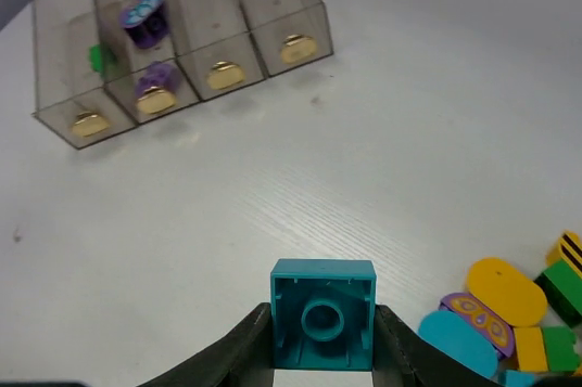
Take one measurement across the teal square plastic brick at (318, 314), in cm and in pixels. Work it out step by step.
Actual size ≈ 3.2 cm
Opposite edges: (273, 314), (374, 314)
Size in the image = 374 - 273 = 101 px
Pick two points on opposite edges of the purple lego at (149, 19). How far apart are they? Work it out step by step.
Actual size ≈ 5.3 cm
Opposite edges: (121, 25), (165, 17)
Size in the image = sqrt((165 - 121)^2 + (25 - 17)^2) = 45 px
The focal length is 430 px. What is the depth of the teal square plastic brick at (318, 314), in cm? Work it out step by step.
Depth = focal length * actual size / size in the image = 430 * 3.2 / 101 = 13.6 cm
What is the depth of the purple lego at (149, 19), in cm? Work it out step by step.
Depth = focal length * actual size / size in the image = 430 * 5.3 / 45 = 50.6 cm
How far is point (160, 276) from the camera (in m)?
0.412
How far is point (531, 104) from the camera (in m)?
0.410
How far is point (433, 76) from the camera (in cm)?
44.0
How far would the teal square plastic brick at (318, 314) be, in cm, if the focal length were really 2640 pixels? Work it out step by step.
Depth = focal length * actual size / size in the image = 2640 * 3.2 / 101 = 83.6 cm
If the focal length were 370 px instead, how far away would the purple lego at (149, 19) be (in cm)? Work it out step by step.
Depth = focal length * actual size / size in the image = 370 * 5.3 / 45 = 43.6 cm
